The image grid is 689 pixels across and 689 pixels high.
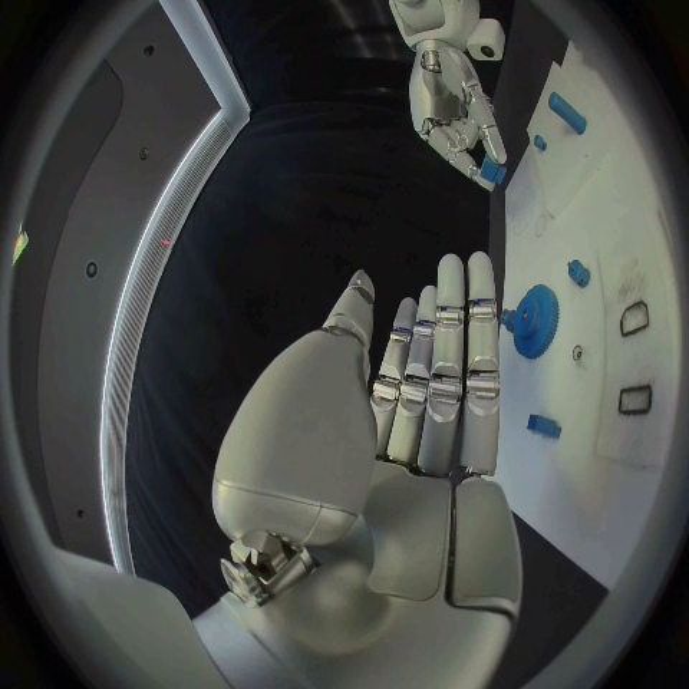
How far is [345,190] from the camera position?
640 millimetres

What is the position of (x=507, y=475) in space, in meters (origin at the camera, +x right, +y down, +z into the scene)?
(0.154, 0.102, 0.137)

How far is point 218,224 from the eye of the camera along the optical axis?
735 millimetres

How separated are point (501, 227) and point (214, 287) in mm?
938

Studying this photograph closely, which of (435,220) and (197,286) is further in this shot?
(197,286)

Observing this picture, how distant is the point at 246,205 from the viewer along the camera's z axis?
2.343 feet

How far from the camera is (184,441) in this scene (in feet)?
2.110

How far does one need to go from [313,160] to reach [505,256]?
789mm

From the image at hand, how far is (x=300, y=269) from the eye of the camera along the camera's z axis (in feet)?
2.084

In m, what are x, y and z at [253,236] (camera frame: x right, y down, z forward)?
(-0.383, -0.351, 0.686)

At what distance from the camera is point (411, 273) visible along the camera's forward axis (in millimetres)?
575

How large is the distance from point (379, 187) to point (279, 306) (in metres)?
0.496

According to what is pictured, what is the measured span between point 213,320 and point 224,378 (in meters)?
0.199

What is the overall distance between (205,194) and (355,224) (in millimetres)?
905

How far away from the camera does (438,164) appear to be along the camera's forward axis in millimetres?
593

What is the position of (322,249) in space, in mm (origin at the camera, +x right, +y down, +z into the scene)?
(-90, -261, 630)

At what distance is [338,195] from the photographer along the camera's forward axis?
64.2 cm

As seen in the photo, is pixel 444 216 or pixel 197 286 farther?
pixel 197 286

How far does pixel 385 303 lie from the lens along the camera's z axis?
581 mm

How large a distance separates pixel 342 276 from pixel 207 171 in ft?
3.448
